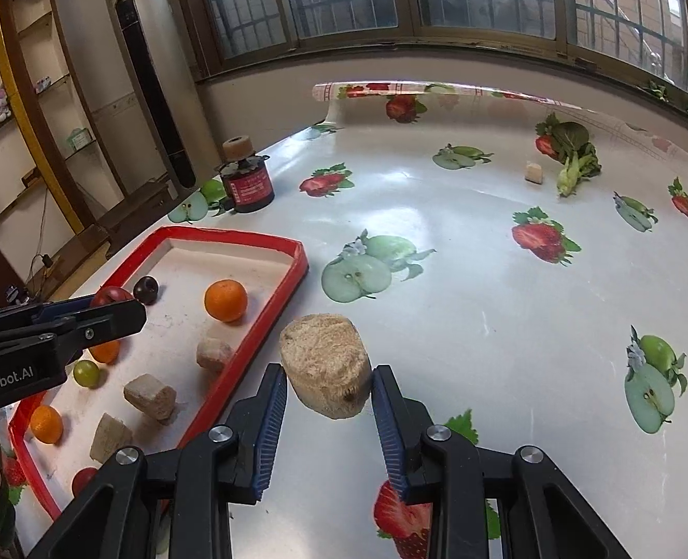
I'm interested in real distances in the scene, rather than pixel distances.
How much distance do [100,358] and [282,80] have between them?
5.357ft

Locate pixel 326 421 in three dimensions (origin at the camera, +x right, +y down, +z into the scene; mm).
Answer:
(-10, 87, 182)

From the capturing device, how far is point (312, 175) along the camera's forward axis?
0.425m

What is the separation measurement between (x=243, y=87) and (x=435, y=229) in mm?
1765

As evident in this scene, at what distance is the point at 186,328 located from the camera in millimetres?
248

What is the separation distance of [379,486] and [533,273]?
0.207 m

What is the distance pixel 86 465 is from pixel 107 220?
1.498 m

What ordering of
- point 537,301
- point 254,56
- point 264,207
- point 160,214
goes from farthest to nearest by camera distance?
1. point 254,56
2. point 160,214
3. point 264,207
4. point 537,301

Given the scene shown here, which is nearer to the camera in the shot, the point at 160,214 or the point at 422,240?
the point at 422,240

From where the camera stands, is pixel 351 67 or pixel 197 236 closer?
pixel 197 236

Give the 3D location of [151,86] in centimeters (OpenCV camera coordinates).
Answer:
(-104.6, -109.1, 129.7)

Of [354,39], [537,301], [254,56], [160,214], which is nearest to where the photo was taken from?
[537,301]

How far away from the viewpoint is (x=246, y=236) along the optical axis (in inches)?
11.36

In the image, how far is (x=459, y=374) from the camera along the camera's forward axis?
0.625 feet

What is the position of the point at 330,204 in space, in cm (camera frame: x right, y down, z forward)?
(-1.5, -8.6, 35.8)

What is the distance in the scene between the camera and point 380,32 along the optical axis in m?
1.104

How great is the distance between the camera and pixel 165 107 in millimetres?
1404

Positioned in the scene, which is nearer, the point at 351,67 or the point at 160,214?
the point at 160,214

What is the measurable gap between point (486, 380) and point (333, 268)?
0.158m

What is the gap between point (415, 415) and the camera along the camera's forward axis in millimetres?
84

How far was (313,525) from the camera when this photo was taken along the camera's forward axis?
0.443 feet

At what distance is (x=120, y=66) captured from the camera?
1301mm

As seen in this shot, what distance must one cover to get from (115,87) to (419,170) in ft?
6.946
